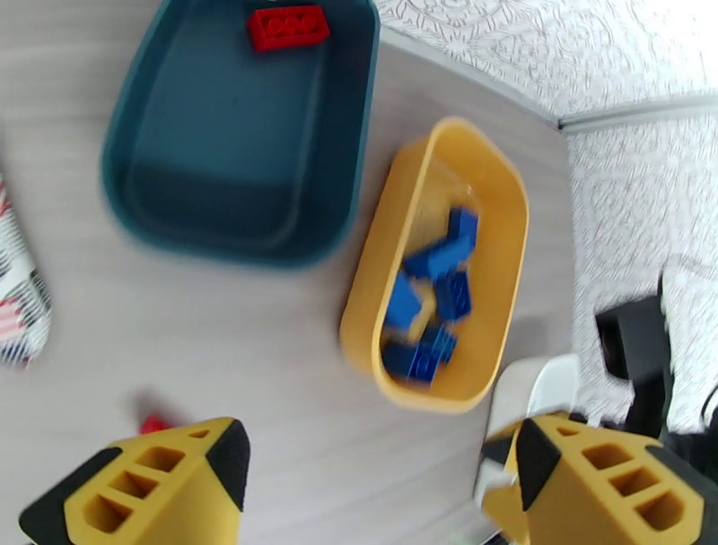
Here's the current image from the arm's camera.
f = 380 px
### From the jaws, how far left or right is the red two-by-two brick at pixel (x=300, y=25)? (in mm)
left: 59 mm

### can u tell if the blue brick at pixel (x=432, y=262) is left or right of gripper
right

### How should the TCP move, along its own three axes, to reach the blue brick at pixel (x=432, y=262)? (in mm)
right: 55 mm, then down: 63 mm, then forward: 239 mm

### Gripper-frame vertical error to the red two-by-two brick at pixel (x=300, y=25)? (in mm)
up: 146 mm

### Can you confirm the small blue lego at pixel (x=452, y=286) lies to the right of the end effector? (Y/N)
Y

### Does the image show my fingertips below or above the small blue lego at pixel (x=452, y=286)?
below

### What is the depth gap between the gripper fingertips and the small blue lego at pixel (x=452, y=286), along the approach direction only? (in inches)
approx. 10.1 in

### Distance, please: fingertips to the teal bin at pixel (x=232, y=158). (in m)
approx. 0.232 m

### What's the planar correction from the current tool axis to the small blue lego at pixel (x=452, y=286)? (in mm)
right: 81 mm, then down: 98 mm

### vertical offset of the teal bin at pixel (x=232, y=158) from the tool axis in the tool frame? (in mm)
up: 39 mm

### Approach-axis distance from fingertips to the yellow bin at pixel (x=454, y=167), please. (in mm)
approx. 320 mm

